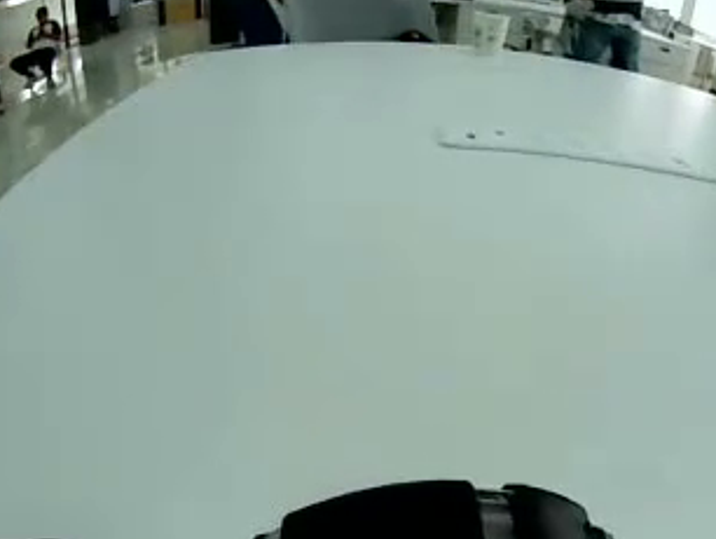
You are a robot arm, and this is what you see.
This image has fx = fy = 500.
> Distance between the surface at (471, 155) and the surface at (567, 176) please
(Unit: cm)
About 8.5 centimetres
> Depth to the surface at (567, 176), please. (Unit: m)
About 0.390 metres
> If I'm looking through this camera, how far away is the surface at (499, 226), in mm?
About 317 millimetres
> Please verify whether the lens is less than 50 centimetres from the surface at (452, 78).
No
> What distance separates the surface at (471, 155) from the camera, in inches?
About 16.5 inches
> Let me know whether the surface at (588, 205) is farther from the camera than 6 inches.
Yes
